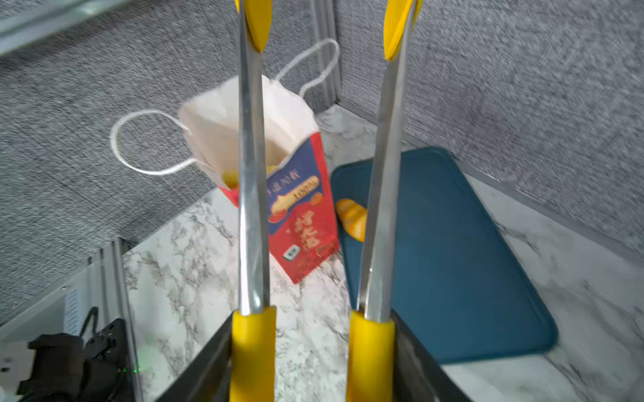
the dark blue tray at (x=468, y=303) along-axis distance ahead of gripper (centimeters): 17.9
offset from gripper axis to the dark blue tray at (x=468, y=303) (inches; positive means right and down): 9.3, 8.1
